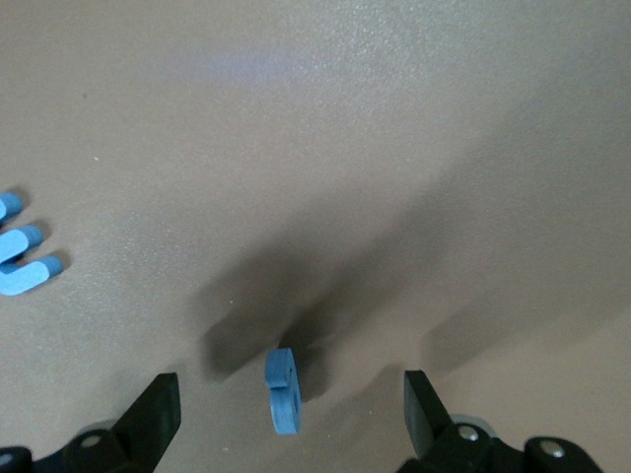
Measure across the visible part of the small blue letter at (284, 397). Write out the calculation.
Real span ≈ 3.2 cm
Opposite edges: (276, 348), (290, 433)
Apparent span = √((290 - 276)² + (433 - 348)²) = 86 px
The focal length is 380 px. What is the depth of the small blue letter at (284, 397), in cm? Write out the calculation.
Depth = focal length · real span / apparent span = 380 · 3.2 / 86 = 14.1 cm
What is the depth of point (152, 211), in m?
0.146
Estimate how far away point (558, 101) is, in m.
0.135
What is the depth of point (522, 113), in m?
0.136
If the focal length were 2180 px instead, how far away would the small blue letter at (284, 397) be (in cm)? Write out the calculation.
Depth = focal length · real span / apparent span = 2180 · 3.2 / 86 = 81.1 cm
